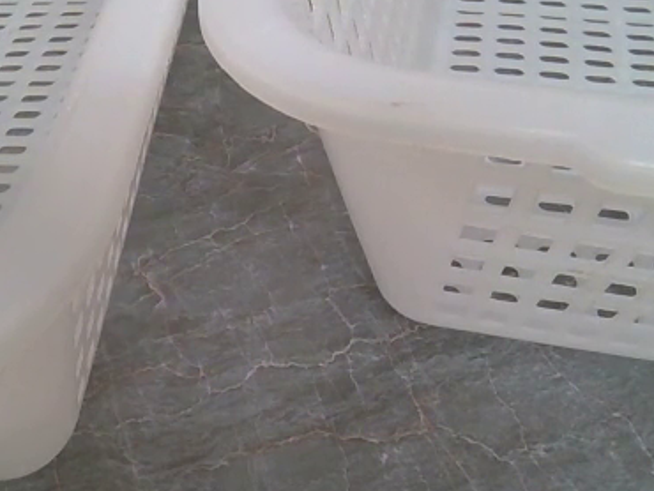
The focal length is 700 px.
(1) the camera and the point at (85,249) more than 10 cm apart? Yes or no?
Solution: no
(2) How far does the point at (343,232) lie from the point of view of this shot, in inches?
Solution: approx. 8.7 in
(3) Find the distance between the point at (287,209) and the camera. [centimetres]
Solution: approx. 22.7 cm
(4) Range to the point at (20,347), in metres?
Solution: approx. 0.075 m
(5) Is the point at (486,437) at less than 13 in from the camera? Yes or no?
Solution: yes
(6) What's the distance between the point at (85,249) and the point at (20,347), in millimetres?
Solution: approx. 14 mm
